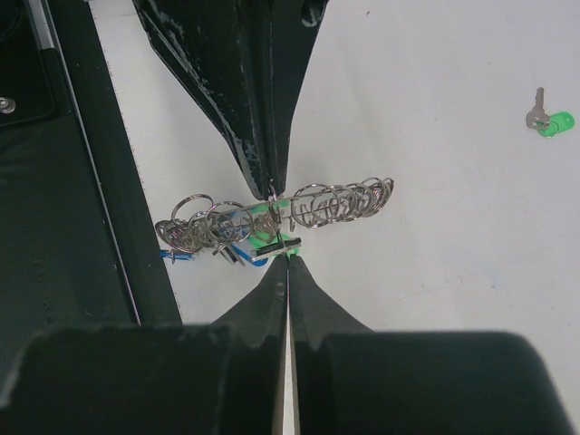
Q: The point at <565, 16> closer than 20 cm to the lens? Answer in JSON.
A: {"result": false}
